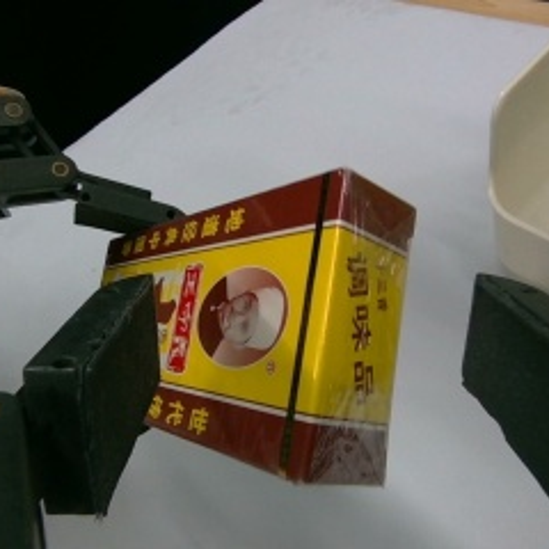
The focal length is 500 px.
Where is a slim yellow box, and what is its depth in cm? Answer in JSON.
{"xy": [277, 268], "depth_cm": 10.5}
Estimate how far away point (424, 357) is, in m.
0.242
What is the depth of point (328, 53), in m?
0.426
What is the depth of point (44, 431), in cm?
6.7
